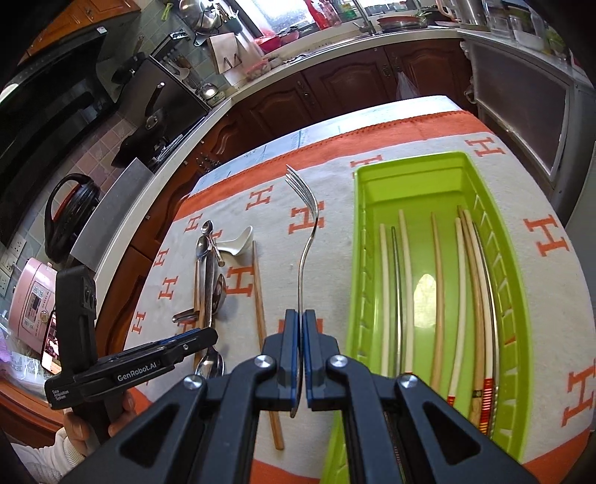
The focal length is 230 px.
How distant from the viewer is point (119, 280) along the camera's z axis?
0.42 metres

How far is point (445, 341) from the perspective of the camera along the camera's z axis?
0.13 meters

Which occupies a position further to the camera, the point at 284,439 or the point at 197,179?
the point at 197,179

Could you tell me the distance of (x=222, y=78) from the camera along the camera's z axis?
87.1 cm

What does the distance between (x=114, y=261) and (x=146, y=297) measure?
0.501 feet

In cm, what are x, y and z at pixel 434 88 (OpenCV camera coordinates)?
(57.3, -71.0, 63.3)

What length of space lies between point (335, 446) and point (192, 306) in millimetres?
259

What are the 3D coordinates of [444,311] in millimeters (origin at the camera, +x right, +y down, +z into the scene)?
(110, 41, 143)

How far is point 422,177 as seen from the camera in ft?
0.63

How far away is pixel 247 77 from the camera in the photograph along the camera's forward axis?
3.255 ft

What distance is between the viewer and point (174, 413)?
5.1cm

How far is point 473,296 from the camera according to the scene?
13.5cm

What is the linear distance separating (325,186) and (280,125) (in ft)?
2.80

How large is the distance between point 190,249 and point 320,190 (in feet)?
0.81

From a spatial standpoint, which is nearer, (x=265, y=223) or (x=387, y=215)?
(x=387, y=215)

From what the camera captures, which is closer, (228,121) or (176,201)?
(176,201)

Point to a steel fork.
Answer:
(307,246)

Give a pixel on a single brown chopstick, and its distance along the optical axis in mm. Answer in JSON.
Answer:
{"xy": [261, 317], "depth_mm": 221}

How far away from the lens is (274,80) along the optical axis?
2.481 ft
